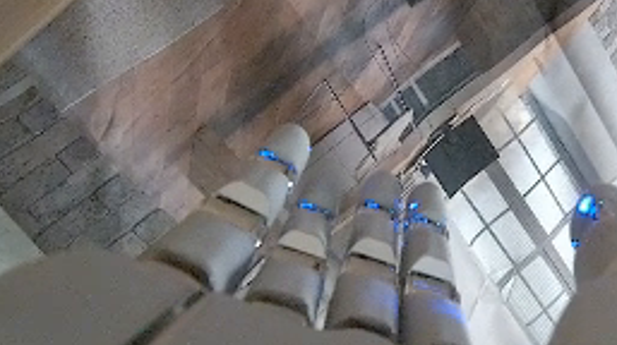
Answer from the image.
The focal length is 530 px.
I'm wondering how far the surface at column 243, row 56 is from the surface at column 361, row 168. (in centimetres) A rough figure will do. Answer: 15 centimeters
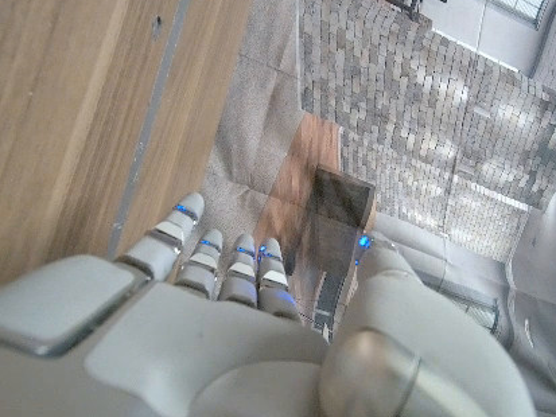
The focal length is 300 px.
I'm wondering how far the surface at column 291, row 281 is from the surface at column 422, row 66. (in centimetres) A rough figure will do. Answer: 50 centimeters
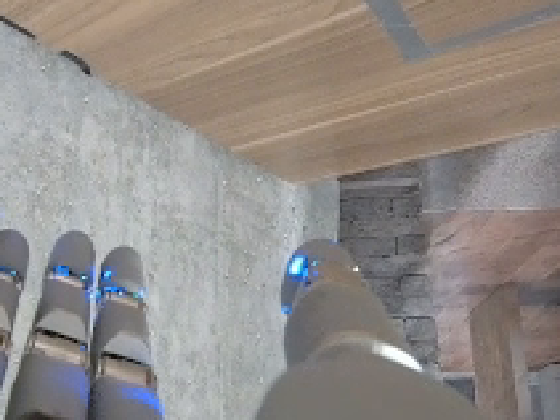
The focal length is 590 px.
I'm wondering how far the surface at column 494, row 410 is from the surface at column 256, row 198. (in centimetres) A rough figure will do. Answer: 34 centimeters
